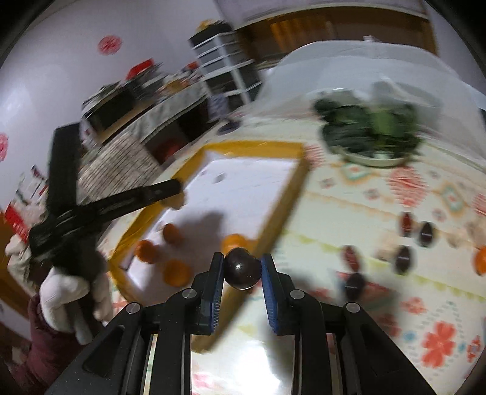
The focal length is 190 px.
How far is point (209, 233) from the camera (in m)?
0.267
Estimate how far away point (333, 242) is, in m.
0.193
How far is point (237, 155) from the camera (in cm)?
36.5
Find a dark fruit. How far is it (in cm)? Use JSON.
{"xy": [242, 267], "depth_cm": 11.1}
